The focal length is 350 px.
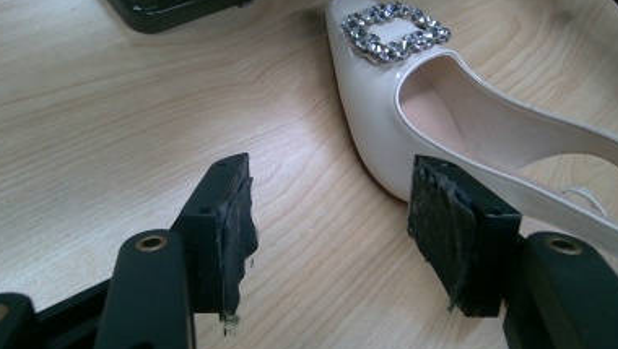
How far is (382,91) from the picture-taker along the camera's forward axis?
0.583 feet

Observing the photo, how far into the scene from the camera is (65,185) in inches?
5.52

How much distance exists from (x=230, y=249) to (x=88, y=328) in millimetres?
31

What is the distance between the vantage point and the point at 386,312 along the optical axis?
0.17m

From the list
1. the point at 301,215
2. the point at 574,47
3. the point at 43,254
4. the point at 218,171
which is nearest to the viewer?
the point at 218,171

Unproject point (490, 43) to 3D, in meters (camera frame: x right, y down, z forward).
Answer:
(0.150, -0.109, 0.297)

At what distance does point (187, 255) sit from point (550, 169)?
0.904 ft

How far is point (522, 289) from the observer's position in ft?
0.23

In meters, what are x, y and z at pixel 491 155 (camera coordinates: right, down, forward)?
(0.104, -0.011, 0.204)

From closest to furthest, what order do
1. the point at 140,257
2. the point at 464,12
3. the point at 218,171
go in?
1. the point at 140,257
2. the point at 218,171
3. the point at 464,12

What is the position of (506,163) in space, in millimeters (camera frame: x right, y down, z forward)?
(109, -6, 199)

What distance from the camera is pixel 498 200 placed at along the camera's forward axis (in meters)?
0.08

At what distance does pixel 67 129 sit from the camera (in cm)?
14.9

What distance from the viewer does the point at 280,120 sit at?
0.627ft

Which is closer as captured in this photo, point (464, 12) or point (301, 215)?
point (301, 215)

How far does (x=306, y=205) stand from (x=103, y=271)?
93mm

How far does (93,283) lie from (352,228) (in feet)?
0.38

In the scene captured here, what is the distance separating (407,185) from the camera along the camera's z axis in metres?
0.18

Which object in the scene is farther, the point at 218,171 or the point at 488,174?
the point at 488,174

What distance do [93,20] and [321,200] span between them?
0.15m

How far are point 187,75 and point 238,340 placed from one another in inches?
5.12

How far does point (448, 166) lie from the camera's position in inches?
3.82

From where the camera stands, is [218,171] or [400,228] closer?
[218,171]
